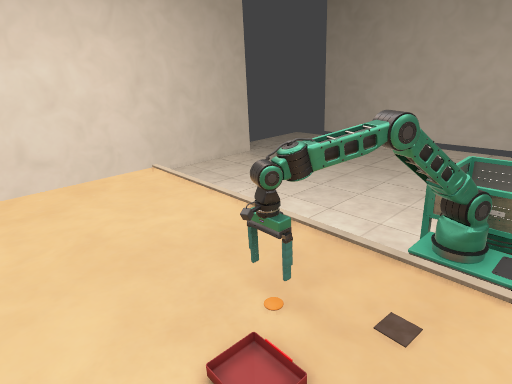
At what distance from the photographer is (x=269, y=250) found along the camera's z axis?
1284 millimetres

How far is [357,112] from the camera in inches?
299.45

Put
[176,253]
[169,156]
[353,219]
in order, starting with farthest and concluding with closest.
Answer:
[169,156] → [353,219] → [176,253]

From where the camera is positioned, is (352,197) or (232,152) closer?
(352,197)

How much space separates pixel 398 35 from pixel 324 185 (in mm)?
4163

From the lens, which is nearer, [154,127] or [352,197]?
[352,197]

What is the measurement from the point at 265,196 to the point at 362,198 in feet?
10.781

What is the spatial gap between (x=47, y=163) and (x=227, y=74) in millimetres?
3237

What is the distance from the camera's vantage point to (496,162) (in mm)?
1533

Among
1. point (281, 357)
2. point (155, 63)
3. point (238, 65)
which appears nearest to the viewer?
point (281, 357)

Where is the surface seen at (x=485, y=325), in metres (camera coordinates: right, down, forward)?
(0.605, 0.352, 0.862)

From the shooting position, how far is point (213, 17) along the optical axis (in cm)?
545.6

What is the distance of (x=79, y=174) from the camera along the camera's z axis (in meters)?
4.623

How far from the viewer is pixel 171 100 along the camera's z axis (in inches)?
208.21

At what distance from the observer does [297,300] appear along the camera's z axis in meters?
0.993

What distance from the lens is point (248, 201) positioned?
1758 millimetres

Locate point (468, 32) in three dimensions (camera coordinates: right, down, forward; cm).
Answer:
(366.4, -275.1, 564.2)

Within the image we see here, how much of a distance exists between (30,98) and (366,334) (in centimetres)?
470.6

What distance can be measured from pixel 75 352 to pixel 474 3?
23.487 ft

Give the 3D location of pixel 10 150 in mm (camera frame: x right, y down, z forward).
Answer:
(-3032, -513, 4041)

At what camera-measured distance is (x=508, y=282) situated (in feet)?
3.393

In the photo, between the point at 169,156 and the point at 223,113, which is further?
the point at 223,113

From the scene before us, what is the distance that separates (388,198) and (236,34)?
3.984 m
